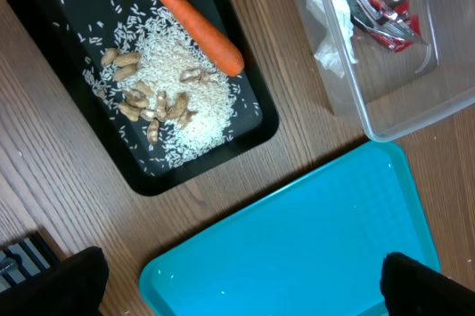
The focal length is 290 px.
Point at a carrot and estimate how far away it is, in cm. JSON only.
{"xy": [221, 50], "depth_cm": 31.0}
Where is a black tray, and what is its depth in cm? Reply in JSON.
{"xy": [151, 178], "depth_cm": 35.9}
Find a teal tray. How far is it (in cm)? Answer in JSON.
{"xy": [284, 263], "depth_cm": 43.2}
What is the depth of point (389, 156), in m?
0.408
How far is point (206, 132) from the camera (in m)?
0.354
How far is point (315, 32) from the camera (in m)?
0.337
